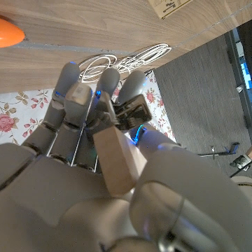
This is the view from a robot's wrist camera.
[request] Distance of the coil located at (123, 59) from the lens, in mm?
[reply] 571mm
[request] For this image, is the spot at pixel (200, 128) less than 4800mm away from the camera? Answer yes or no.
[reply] yes
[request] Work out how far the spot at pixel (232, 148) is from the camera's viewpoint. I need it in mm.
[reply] 1934mm
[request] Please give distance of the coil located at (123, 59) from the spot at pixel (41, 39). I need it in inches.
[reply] 13.1in
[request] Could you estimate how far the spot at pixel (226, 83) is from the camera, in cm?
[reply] 186.1cm
